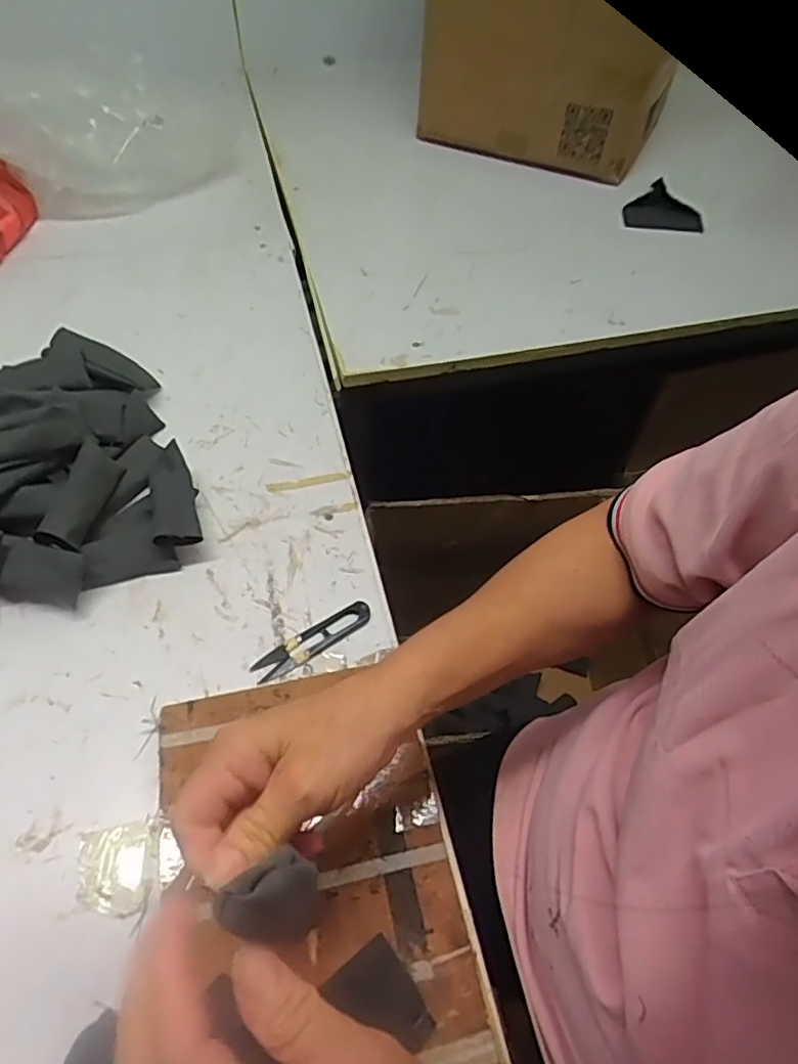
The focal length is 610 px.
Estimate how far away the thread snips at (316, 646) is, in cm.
48.1
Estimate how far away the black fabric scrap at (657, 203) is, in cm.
82.1
